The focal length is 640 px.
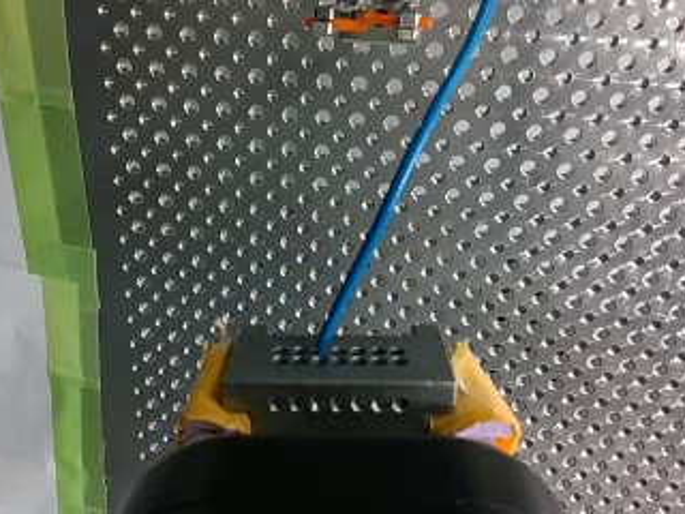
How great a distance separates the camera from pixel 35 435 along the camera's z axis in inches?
19.97

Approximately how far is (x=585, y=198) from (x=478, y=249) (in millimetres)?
67

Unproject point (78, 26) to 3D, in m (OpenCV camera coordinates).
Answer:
(-0.154, -0.134, 0.378)

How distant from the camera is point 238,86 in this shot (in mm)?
378

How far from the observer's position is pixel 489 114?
365mm

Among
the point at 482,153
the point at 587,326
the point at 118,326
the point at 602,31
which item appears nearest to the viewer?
the point at 602,31

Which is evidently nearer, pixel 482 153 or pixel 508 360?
pixel 482 153

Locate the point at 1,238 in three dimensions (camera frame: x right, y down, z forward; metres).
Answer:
(-0.234, -0.012, 0.441)

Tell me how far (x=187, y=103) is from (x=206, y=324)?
149 millimetres

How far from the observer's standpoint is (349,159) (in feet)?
1.266

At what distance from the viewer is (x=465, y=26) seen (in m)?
0.349

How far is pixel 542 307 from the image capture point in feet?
1.325

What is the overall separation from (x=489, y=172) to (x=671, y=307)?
139 millimetres

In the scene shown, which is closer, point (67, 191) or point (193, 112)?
point (193, 112)

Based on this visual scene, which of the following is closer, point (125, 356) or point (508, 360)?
point (508, 360)

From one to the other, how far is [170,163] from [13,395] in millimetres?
241

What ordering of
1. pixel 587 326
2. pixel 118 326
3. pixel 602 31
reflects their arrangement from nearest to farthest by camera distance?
pixel 602 31, pixel 587 326, pixel 118 326

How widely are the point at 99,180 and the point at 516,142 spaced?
0.259 metres

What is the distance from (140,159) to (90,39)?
73 mm

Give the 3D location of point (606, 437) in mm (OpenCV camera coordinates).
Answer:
(177, 121, 433)

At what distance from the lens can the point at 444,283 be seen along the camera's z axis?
0.408 metres

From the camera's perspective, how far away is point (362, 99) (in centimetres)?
37.0

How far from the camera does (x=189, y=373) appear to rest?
1.518 feet
